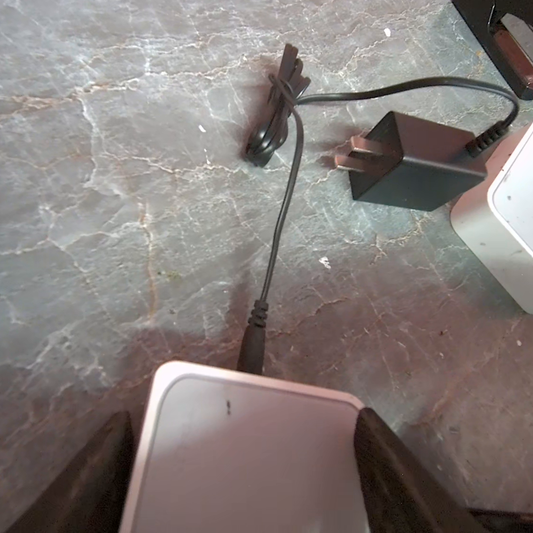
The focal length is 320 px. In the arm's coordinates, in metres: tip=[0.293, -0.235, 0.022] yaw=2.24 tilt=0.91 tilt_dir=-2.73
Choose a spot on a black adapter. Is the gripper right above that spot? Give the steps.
Black adapter: at (418, 166)
Spot straight below the gripper: (240, 431)
Error right in the image ≈ 0.073 m
Error up in the image ≈ 0.092 m
Image right, in the arm's axes = (cos(yaw), sin(yaw)) = (cos(2.24), sin(2.24)) = (-0.620, 0.784)
Image up, in the arm's axes = (-sin(yaw), cos(yaw)) = (-0.784, -0.620)
Move = error right · image right + error up · image up = 0.073 · (-0.620, 0.784) + 0.092 · (-0.784, -0.620) = (-0.117, 0.000) m
Target = tip + move = (0.293, -0.235) + (-0.117, 0.000) = (0.176, -0.235) m
Distance to move = √((-0.117)² + 0.000²) = 0.117 m
Lined up (within 0.02 m)? 0.117 ≥ 0.02, so no
